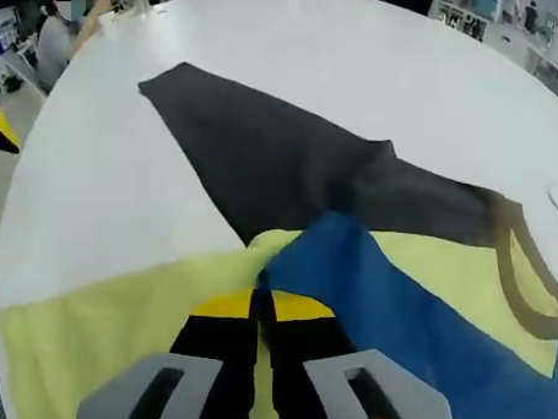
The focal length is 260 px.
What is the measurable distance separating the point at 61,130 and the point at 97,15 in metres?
0.871

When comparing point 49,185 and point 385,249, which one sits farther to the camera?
point 49,185

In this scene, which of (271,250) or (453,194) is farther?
(453,194)

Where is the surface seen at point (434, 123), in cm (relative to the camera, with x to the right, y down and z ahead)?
(17.5, -9.0, 24.0)

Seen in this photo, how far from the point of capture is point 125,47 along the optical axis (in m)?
0.472

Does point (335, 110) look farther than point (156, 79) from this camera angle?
No

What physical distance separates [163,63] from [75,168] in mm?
255

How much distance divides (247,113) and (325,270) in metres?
0.179

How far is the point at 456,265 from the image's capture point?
0.146 meters

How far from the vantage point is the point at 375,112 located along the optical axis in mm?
251

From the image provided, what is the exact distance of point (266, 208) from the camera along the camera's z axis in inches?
7.13

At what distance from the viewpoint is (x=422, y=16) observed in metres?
0.623

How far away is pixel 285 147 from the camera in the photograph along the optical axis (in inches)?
8.57

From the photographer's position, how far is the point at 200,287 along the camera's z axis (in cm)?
14.1

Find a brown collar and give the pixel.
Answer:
(532, 275)

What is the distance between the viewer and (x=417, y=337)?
12.2 cm

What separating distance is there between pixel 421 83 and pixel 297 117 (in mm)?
208

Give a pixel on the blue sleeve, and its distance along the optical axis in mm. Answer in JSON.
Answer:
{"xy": [413, 311], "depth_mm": 131}

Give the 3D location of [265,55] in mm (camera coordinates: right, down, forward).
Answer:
(-18, -233, 345)
